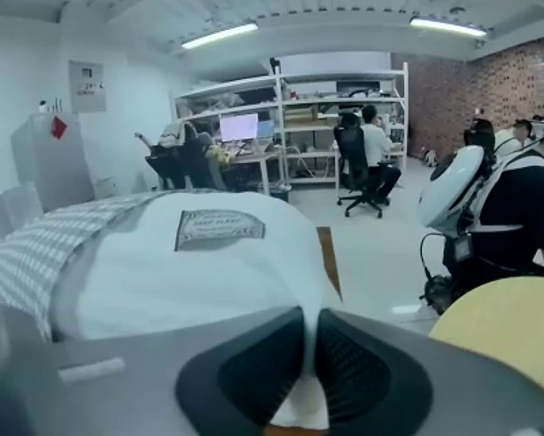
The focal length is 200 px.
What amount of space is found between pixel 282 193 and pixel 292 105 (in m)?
1.57

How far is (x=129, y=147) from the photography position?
2.55 m

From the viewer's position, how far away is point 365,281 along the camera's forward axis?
132.4cm

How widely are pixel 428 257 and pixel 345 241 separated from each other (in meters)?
0.75

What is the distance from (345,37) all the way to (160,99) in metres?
3.38

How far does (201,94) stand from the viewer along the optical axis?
136.55 inches

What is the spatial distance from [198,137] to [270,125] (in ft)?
3.48

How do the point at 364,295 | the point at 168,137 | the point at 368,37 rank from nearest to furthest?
the point at 364,295 < the point at 168,137 < the point at 368,37

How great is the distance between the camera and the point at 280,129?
306.6cm

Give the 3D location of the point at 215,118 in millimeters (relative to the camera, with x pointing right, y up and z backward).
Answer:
(-1054, 1727, -3445)

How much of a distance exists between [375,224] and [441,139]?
4.20 meters

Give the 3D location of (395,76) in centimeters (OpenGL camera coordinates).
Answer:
(194.3, 235.0, -254.6)

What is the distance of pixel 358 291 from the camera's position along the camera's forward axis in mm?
1262

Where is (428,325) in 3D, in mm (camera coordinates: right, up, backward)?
(860, -639, -893)

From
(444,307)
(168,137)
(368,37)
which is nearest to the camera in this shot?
(444,307)

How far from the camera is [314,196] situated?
2995mm

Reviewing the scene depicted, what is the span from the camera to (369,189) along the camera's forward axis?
2210mm

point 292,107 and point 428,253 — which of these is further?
point 292,107

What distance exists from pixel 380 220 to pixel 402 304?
1.19 m

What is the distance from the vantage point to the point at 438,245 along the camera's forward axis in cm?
147.3

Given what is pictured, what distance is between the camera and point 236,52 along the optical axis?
3.31 metres

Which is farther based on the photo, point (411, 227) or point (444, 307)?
point (411, 227)

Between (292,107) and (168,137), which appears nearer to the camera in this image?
(168,137)
